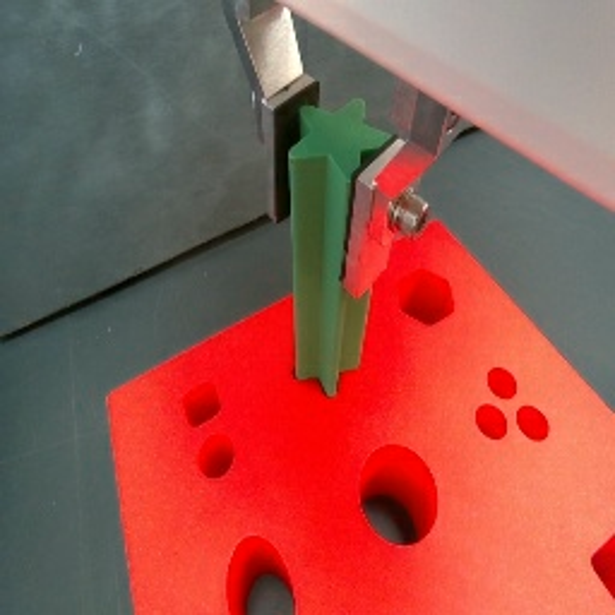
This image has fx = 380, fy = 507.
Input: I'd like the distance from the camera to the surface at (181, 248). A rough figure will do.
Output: Around 33 cm.
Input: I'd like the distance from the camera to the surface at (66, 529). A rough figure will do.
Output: Around 23 cm.
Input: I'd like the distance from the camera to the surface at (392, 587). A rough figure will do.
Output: Around 16 cm.
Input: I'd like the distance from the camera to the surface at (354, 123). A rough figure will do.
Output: Around 13 cm.
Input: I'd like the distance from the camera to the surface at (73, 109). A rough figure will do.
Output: Around 30 cm.
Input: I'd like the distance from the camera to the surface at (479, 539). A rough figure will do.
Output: Around 16 cm.
